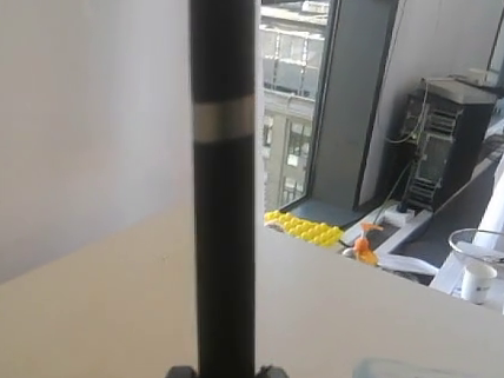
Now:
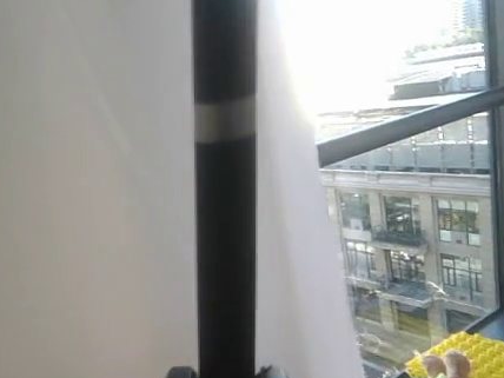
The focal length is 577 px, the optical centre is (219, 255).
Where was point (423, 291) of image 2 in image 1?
hidden
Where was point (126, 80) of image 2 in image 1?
out of view
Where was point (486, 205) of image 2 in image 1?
[311, 97]
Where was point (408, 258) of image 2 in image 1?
hidden
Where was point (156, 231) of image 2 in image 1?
out of view
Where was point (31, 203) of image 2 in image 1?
out of view
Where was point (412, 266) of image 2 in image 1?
hidden
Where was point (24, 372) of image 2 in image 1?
out of view
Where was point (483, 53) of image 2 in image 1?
out of view
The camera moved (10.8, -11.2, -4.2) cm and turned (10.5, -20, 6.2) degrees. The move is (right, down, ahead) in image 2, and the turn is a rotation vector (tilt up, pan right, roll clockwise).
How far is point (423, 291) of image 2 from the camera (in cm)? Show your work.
Same point in image 1: hidden, so can't triangulate
Depth ≈ 250.4 cm
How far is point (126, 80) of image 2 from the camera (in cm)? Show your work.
Same point in image 1: out of view, so can't triangulate
Depth ≈ 55.9 cm
